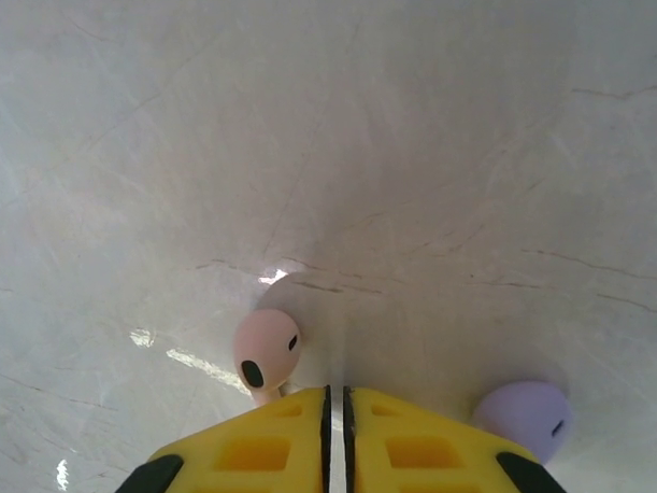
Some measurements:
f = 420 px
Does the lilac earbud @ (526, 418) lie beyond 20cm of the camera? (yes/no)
no

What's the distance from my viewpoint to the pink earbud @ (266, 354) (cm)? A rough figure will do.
8

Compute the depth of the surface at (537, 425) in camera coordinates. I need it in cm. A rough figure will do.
8

